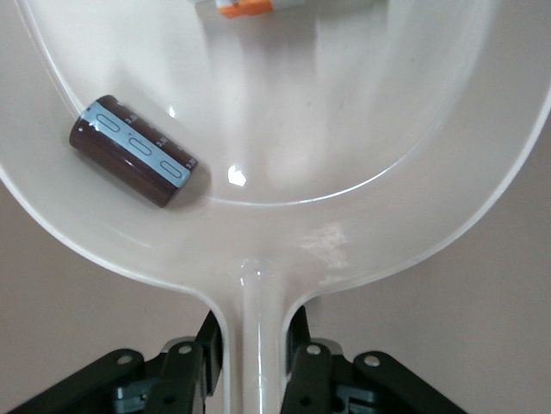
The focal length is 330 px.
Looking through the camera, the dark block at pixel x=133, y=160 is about sixteen centimetres away.
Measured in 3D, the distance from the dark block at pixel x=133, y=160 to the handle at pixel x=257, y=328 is ten centimetres.
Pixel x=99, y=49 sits sixteen centimetres from the camera.
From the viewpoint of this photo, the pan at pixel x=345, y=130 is eighteen centimetres away.
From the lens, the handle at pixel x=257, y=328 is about fourteen centimetres away.
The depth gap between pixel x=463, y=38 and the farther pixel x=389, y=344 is nine centimetres.
